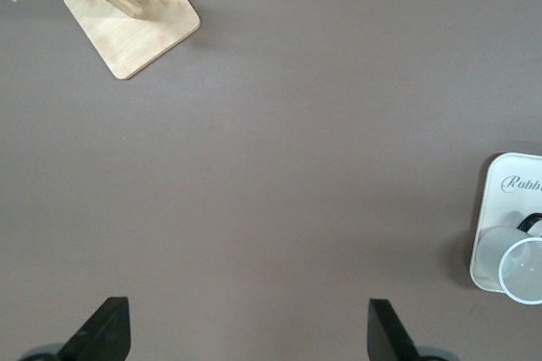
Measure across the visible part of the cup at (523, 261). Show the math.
Actual span ~ 10.9 cm
Endpoints: (512, 227), (538, 303)
Span in the image = sqrt((538 - 512)**2 + (303 - 227)**2) = 80 px
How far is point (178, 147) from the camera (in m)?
0.65
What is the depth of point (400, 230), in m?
0.65
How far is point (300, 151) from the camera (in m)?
0.64
